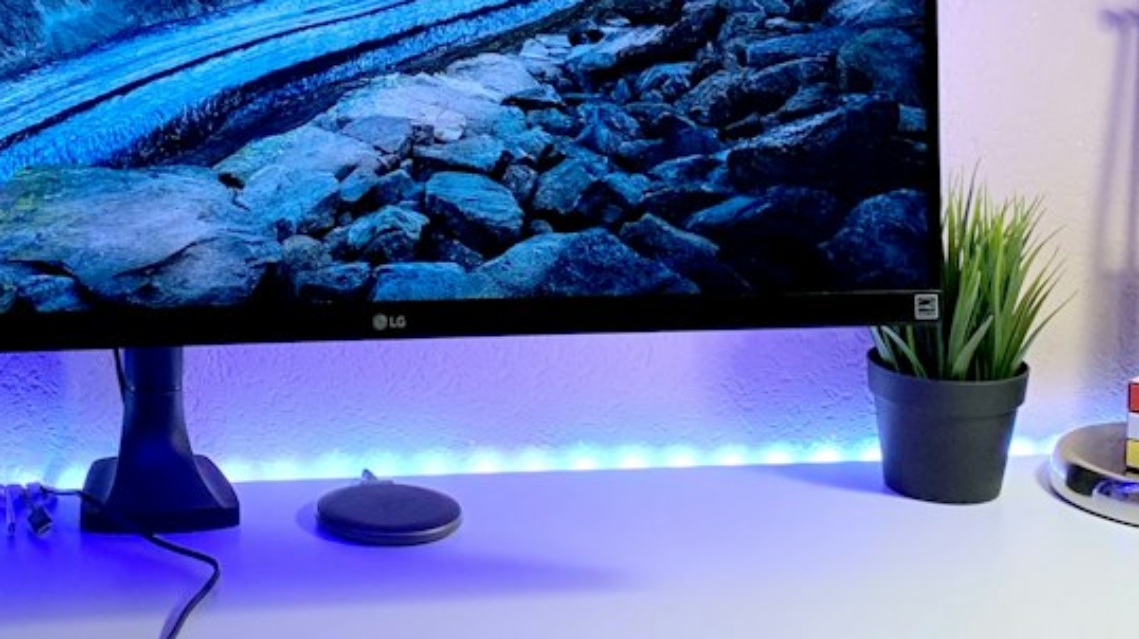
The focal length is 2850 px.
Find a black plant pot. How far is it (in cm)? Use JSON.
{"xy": [945, 434], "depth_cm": 162.9}
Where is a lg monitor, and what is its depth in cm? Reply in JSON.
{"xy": [352, 5], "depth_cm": 150.9}
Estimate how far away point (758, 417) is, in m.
1.741
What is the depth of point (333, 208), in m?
1.503
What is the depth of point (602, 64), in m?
1.521
